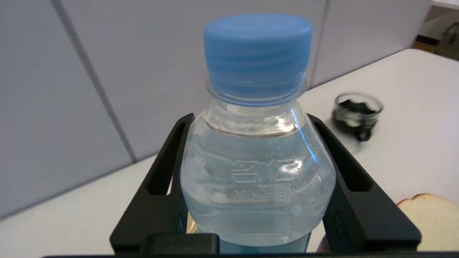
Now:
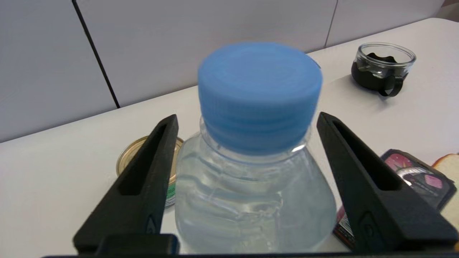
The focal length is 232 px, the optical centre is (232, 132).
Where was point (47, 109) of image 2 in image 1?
[81, 170]
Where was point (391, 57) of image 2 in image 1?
[364, 104]
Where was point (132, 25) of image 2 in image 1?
[146, 102]
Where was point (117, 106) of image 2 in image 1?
[133, 160]
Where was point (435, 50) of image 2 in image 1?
[408, 86]
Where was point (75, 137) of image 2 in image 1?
[104, 192]
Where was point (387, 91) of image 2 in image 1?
[361, 135]
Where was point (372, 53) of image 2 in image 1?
[347, 100]
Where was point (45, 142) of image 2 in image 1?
[80, 198]
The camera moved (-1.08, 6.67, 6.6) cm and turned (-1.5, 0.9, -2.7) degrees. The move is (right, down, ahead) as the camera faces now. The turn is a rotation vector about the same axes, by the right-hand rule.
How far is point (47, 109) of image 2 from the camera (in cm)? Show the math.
Match in image 1: (81, 170)
Lens distortion: small
Without the rotation = (81, 170) rotated by (1.5, -0.9, 2.7) degrees = (75, 157)
Disparity in y = 157 - 109 = 48 px
Pixels from centre = 157 - 132 = 25 px
Depth = (focal length * move down - pixels from centre * move ahead) / disparity = (232 * 6.67 - 25 * 6.6) / 48 = (1547.44 - 165) / 48 = 1382.44 / 48 = 28.8 cm
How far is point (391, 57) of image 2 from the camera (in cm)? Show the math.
Match in image 1: (364, 104)
Lens distortion: small
Without the rotation = (364, 104) rotated by (1.5, -0.9, 2.7) degrees = (361, 104)
Disparity in y = 104 - 57 = 47 px
Pixels from centre = 104 - 132 = -28 px
Depth = (focal length * move down - pixels from centre * move ahead) / disparity = (232 * 6.67 - (-28) * 6.6) / 47 = (1547.44 - (-184.8)) / 47 = 1732.24 / 47 = 36.9 cm
